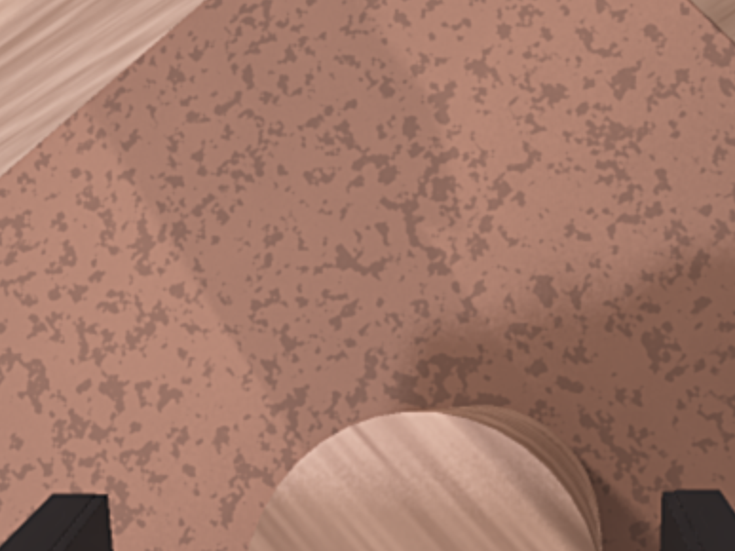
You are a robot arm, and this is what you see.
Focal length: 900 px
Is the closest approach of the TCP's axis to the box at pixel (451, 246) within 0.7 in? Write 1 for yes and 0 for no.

0

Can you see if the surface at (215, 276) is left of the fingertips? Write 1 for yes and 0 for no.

1

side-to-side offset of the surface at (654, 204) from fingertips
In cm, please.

Should be 4.6 cm to the right.

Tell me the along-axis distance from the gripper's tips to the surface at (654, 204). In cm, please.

Approx. 5.9 cm.

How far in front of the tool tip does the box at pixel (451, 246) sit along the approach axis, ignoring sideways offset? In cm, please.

Around 6.1 cm to go.

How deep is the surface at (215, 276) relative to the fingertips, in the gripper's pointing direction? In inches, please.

Something like 2.6 in.

